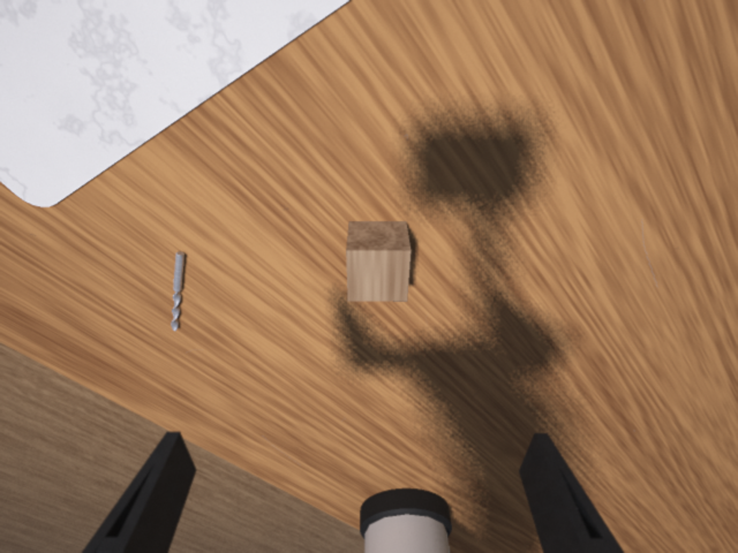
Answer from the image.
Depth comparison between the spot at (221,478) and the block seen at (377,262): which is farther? the spot at (221,478)
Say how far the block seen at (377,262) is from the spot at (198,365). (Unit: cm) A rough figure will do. 17 cm
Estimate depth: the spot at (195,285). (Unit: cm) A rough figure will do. 24 cm
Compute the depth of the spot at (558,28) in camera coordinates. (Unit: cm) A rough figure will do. 16 cm
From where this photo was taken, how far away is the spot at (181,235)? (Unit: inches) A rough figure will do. 9 in
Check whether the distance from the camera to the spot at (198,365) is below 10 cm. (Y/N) N
